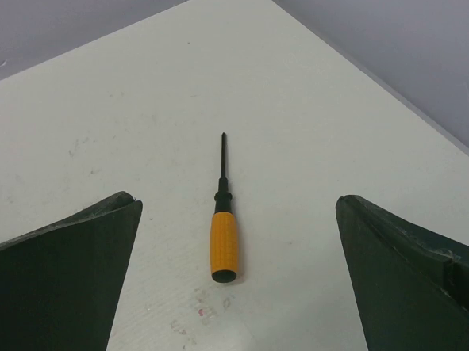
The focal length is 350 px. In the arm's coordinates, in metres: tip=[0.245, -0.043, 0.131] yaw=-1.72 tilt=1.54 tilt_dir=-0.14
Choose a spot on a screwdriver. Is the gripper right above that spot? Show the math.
Screwdriver: at (224, 242)
Spot straight below the gripper: (273, 295)
Error right in the image ≈ -0.034 m
Error up in the image ≈ 0.036 m
Image right, in the arm's axes = (cos(yaw), sin(yaw)) = (cos(-1.72), sin(-1.72)) = (-0.149, -0.989)
Image up, in the arm's axes = (-sin(yaw), cos(yaw)) = (0.989, -0.149)
Move = error right * image right + error up * image up = -0.034 * (-0.149, -0.989) + 0.036 * (0.989, -0.149) = (0.041, 0.028) m
Goal = tip + move = (0.245, -0.043) + (0.041, 0.028) = (0.286, -0.015) m
Length of the move = sqrt(0.041^2 + 0.028^2) = 0.050 m
Lined up (within 0.02 m)? 0.050 >= 0.02, so no
